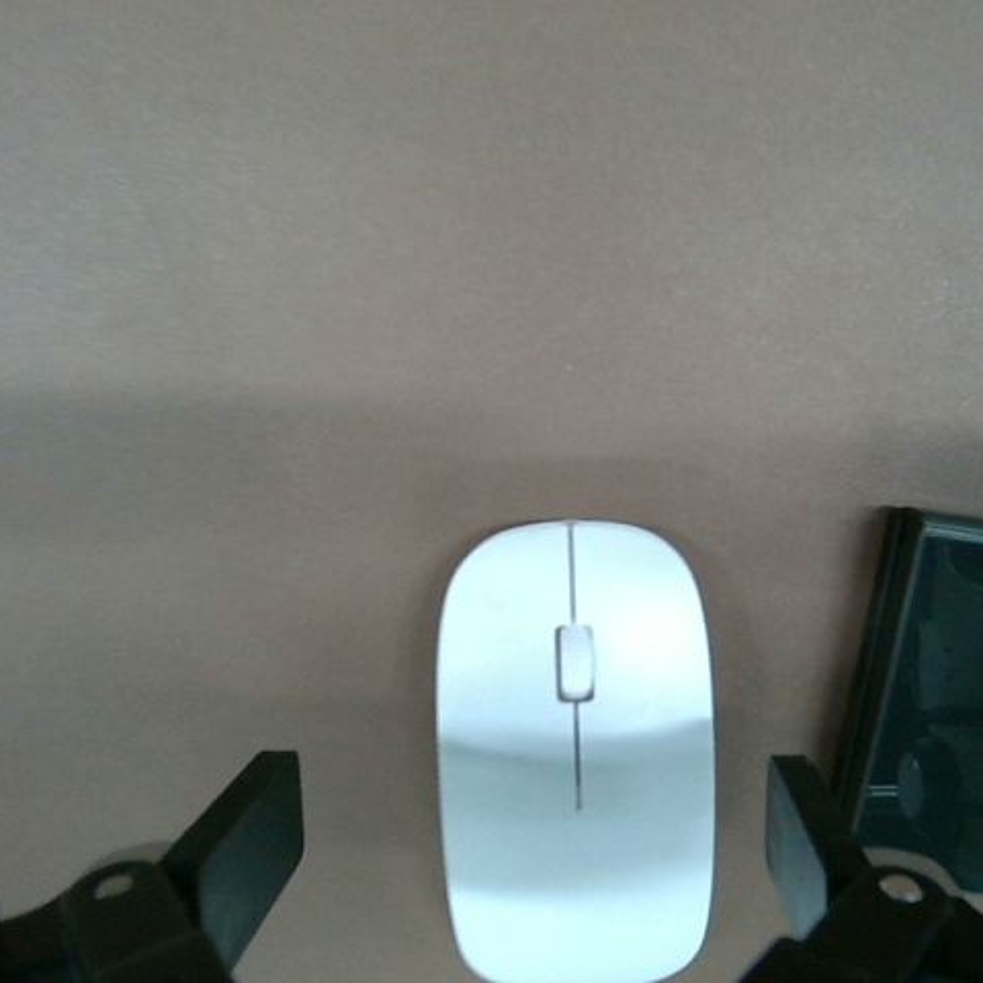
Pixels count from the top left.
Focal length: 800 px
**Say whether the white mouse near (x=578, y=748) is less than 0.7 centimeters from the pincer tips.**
nope

